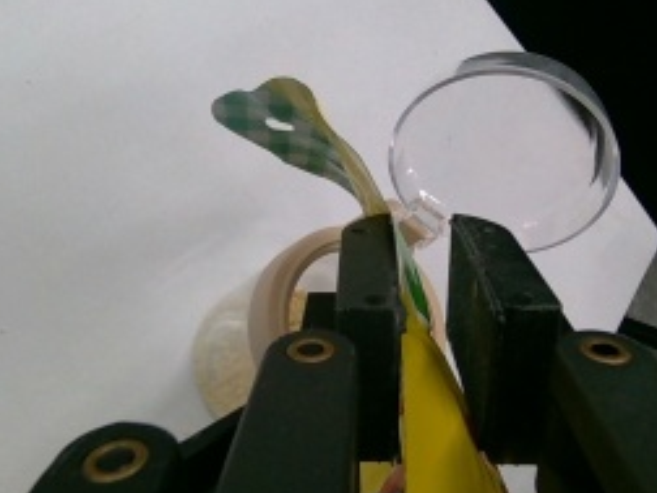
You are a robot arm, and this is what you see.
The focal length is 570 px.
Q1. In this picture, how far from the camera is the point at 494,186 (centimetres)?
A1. About 21.4 centimetres from the camera.

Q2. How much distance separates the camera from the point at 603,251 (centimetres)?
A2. 44.6 centimetres or so.

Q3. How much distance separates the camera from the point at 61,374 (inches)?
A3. Estimated at 9.6 inches.

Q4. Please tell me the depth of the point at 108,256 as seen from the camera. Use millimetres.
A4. It's 269 millimetres away.

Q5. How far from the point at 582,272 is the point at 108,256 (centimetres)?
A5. Looks like 33.8 centimetres.

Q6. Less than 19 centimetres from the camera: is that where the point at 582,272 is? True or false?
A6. false

